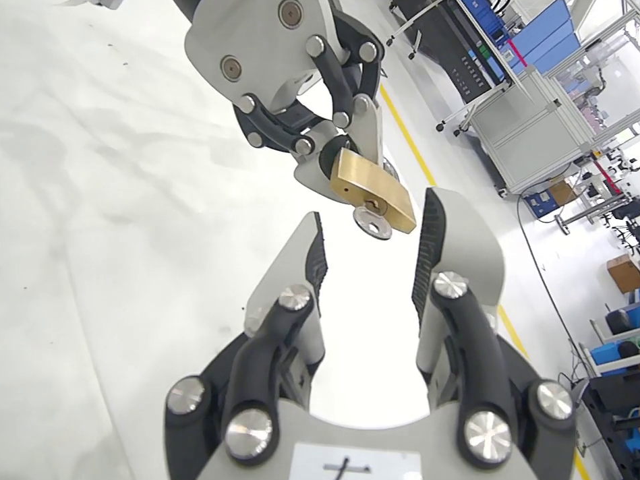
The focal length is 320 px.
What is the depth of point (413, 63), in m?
3.196
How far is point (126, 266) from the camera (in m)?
0.211
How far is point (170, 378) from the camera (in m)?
0.196
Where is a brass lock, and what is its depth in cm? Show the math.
Location: (359, 180)
Endpoints: (332, 166), (413, 213)
Size in pixels = √((413 − 332)² + (213 − 166)²) = 94 px
Physical size ≈ 4.7 cm
Depth = focal length × physical size / size in pixels = 320 × 4.7 / 94 = 16.0 cm
